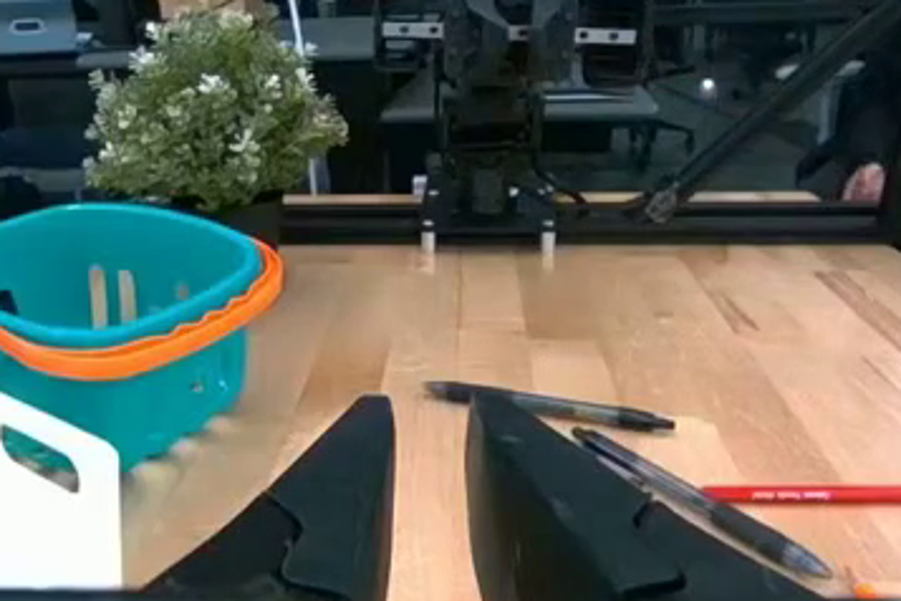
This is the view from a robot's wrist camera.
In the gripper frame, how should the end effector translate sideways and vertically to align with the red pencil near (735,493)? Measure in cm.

Right: 16.8 centimetres, down: 16.6 centimetres.

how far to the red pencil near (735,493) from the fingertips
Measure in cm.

Roughly 33.2 centimetres.

